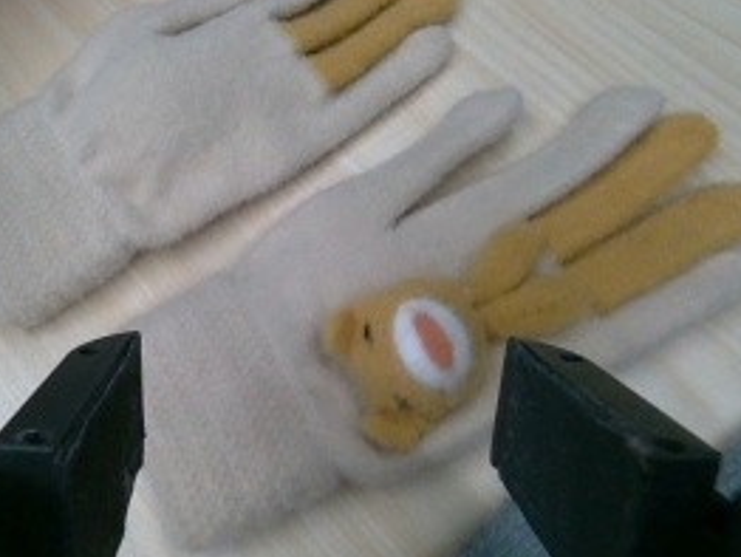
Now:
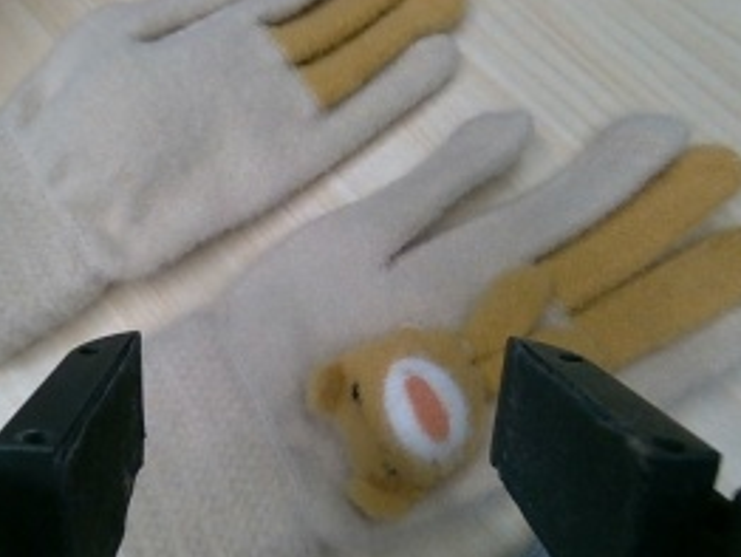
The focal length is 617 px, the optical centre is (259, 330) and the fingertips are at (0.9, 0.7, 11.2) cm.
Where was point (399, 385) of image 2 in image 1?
[407, 321]
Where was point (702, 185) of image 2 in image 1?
[678, 147]
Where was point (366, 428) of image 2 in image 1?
[377, 364]
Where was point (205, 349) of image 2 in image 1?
[226, 304]
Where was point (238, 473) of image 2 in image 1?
[260, 412]
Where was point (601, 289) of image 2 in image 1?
[589, 241]
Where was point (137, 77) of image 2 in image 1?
[162, 65]
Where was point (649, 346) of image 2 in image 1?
[634, 289]
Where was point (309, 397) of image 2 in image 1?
[324, 341]
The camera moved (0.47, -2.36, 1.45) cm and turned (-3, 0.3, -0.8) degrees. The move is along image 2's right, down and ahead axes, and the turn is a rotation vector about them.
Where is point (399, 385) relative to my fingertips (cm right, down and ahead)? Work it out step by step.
Same point in image 1: (407, 321)
Lens distortion: small
With the camera's turn undone = (407, 321) rotated by (3, -0.3, 0.8) degrees = (404, 291)
Disparity in y = 291 - 385 = -94 px
Pixels from centre = 291 - 330 = -39 px
Depth = (focal length * move down - pixels from centre * move ahead) / disparity = (617 * (-2.36) - (-39) * 1.45) / (-94) = (-1456.12 - (-56.55)) / (-94) = -1399.57 / (-94) = 14.9 cm
Right of the camera = (x - centre x) * depth / focal length = (399 - 259) * 14.9 / 617 = 3.4 cm
Down from the camera = (y - centre y) * depth / focal length = (385 - 330) * 14.9 / 617 = 1.3 cm
Offset = (right, down, depth) - fingertips = (3.4, 1.3, 14.9) - (0.9, 0.7, 11.2) = (2.5, 0.6, 3.7) cm
Is that point where the fingertips would close? no
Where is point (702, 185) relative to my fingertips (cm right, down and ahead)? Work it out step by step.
Same point in image 1: (678, 147)
Lens distortion: small
With the camera's turn undone = (678, 147) rotated by (3, -0.3, 0.8) degrees = (683, 118)
Disparity in y = 118 - 185 = -67 px
Pixels from centre = 118 - 330 = -212 px
Depth = (focal length * move down - pixels from centre * move ahead) / disparity = (617 * (-2.36) - (-212) * 1.45) / (-67) = (-1456.12 - (-307.4)) / (-67) = -1148.72 / (-67) = 17.1 cm
Right of the camera ~ 12.4 cm
Down from the camera ~ -4.1 cm
Offset = (right, down, depth) - fingertips = (12.4, -4.1, 17.1) - (0.9, 0.7, 11.2) = (11.5, -4.8, 5.9) cm
Is that point where the fingertips would close? no
